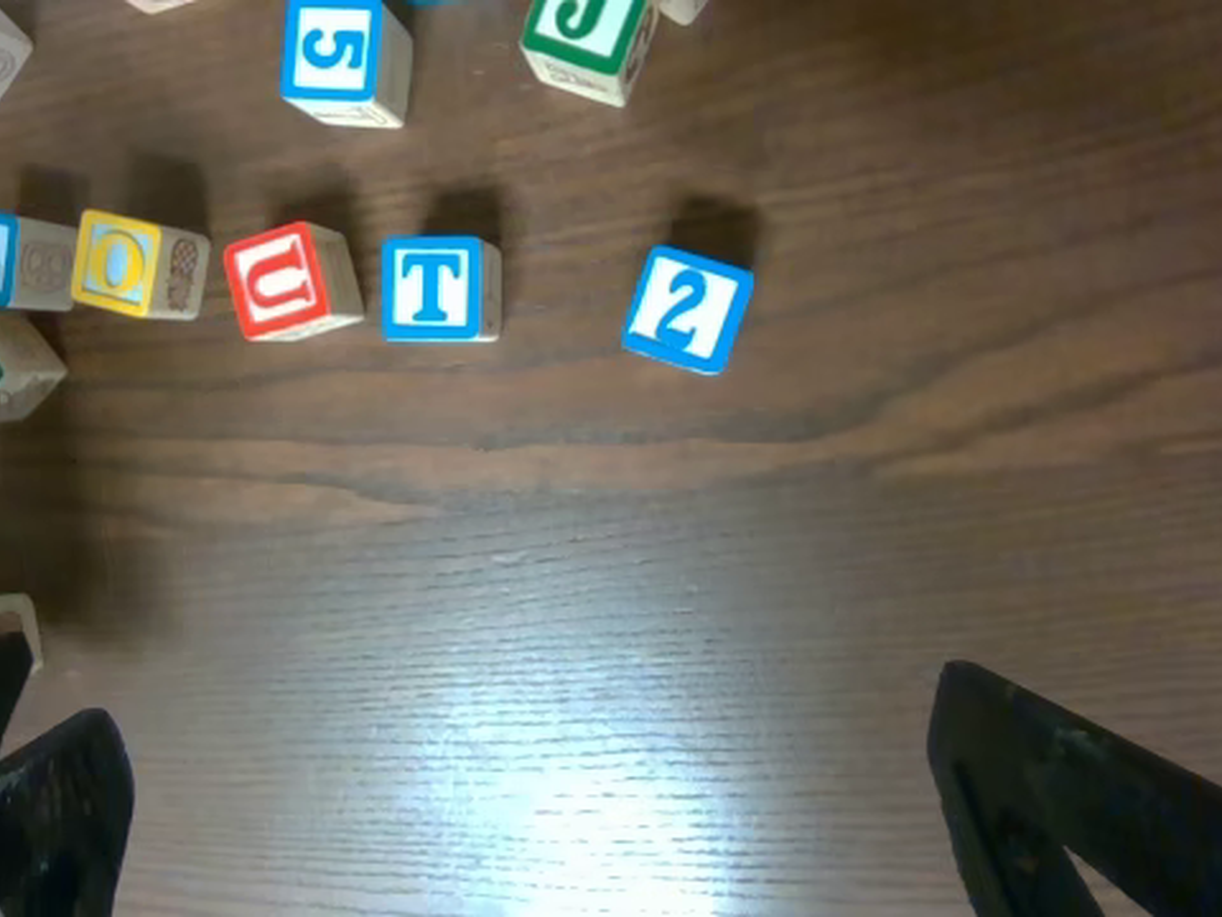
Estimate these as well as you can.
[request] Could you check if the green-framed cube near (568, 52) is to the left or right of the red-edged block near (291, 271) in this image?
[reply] right
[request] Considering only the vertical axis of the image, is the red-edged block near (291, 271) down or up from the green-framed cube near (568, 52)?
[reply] down
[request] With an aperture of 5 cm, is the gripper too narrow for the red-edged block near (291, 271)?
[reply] No.
